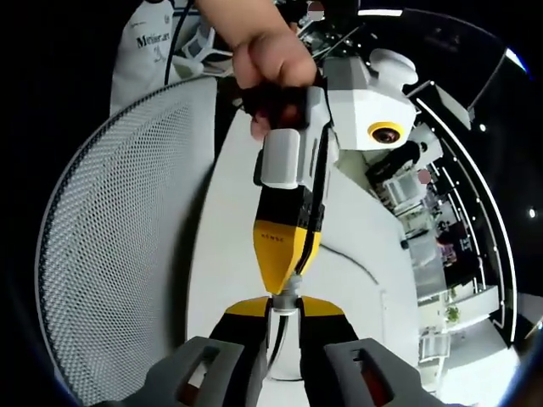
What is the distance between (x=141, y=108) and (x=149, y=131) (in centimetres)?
2.8

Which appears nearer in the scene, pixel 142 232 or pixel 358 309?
pixel 142 232

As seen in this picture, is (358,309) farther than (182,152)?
Yes

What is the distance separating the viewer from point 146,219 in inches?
6.32

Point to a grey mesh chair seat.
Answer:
(111, 255)

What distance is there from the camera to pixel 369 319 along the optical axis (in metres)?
0.40

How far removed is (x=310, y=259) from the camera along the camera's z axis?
0.13m

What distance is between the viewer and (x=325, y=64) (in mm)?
91

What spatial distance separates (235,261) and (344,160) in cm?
291.9

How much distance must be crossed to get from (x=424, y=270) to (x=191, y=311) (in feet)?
9.01

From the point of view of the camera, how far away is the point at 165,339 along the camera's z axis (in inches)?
5.78

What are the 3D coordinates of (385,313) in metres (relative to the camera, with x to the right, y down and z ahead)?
(0.365, 0.353, 0.463)

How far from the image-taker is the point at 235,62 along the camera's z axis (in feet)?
0.33

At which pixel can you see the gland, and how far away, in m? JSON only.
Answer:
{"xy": [288, 298], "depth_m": 0.106}

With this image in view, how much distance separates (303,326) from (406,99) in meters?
0.15

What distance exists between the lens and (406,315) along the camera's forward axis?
1.902 feet

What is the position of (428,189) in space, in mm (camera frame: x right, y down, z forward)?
(3033, -428, 2694)

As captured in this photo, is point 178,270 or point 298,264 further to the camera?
point 178,270

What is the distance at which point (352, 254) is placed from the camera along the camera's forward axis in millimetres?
463
